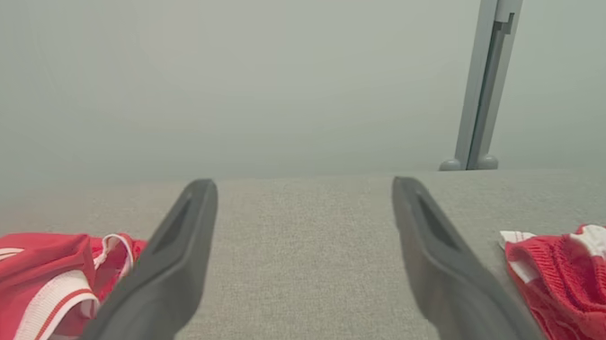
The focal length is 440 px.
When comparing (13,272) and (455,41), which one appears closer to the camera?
(13,272)

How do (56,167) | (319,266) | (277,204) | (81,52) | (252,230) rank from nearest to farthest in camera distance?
1. (319,266)
2. (252,230)
3. (277,204)
4. (81,52)
5. (56,167)

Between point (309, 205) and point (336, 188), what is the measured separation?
0.05m

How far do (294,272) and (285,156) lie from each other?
0.45 metres

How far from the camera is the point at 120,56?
68.5cm

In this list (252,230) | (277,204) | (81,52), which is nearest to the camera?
(252,230)

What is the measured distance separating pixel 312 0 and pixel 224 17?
138 millimetres

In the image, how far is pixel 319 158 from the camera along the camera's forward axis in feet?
2.63

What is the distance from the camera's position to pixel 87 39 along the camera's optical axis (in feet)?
2.19

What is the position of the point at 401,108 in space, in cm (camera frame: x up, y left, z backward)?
(10.8, -17.3, -77.1)

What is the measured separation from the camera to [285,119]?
76.0cm

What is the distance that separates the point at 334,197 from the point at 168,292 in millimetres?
390

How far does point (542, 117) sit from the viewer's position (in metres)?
0.81

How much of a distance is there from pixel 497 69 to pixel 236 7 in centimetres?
45.7

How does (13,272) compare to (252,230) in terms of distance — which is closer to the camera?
(13,272)

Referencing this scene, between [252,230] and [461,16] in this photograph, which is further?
[461,16]

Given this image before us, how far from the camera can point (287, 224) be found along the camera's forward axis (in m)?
0.42

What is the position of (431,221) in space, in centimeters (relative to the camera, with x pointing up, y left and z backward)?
(-1.0, -2.6, -9.0)

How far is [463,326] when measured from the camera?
6.8 centimetres

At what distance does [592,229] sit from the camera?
0.32 meters

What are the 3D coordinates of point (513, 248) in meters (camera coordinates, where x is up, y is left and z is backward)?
(-0.057, -0.150, -0.312)

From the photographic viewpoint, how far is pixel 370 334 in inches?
11.60

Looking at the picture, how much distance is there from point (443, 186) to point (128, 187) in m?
0.36
